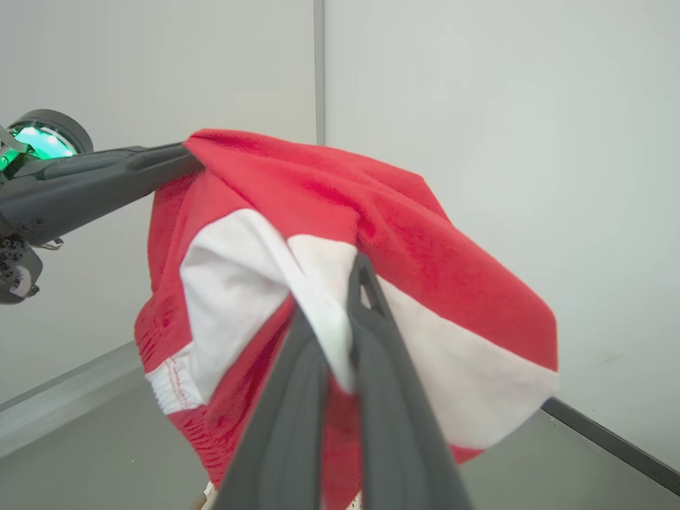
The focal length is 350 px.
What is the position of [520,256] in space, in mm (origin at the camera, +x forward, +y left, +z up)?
(687, -347, -4)

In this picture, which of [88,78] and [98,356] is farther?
[98,356]

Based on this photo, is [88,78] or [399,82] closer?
[88,78]

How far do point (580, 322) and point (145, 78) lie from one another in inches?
35.70

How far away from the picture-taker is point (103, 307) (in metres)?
0.706

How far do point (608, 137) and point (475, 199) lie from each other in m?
0.235

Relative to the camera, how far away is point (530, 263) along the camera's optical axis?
67.6cm

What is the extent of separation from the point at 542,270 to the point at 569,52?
0.356m

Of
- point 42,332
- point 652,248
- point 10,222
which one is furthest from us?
point 42,332

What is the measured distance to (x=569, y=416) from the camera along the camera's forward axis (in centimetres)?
68.4

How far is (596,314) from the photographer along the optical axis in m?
0.613

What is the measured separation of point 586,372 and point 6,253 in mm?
818

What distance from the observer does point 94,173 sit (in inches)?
5.57

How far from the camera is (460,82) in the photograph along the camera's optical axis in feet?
2.298

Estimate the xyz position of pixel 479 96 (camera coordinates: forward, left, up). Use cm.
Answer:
(68.0, -25.8, 29.3)

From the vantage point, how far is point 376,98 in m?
0.859

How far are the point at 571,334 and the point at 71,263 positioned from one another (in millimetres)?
947

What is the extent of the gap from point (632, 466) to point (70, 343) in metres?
1.123

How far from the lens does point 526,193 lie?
25.80 inches

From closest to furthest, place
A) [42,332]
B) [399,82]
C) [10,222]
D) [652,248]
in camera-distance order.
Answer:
1. [10,222]
2. [652,248]
3. [42,332]
4. [399,82]

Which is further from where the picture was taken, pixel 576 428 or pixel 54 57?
pixel 576 428

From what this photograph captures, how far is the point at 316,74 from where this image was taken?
0.895 m

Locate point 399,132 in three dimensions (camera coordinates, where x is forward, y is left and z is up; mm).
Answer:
(833, -134, 281)
